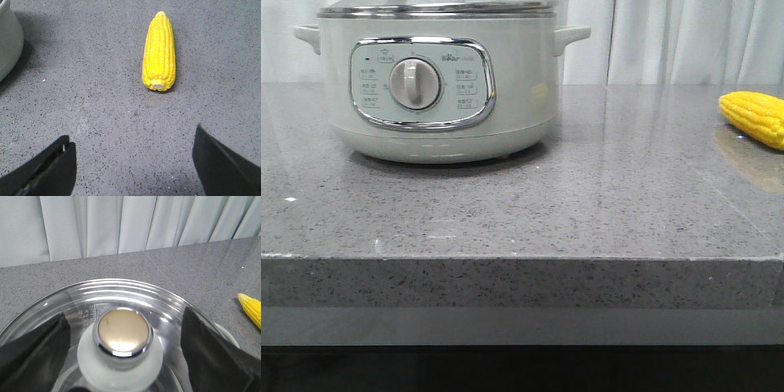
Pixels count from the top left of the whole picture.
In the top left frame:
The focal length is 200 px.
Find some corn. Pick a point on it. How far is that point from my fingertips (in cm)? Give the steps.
Where the fingertips would meet: pixel (134, 148), depth ≈ 11.7 cm
Corn: pixel (159, 50), depth ≈ 31.1 cm
Forward = object depth − fingertip depth = 31.1 − 11.7 = 19.4 cm
Right of the fingertips ≈ 4.5 cm
Down from the fingertips ≈ -9.8 cm
Distance = √(forward² + right² + down²) = √(19.4² + 4.5² + (-9.8)²) = 22.2 cm
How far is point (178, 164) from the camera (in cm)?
25.6
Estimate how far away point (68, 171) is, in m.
0.105
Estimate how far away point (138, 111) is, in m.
0.303
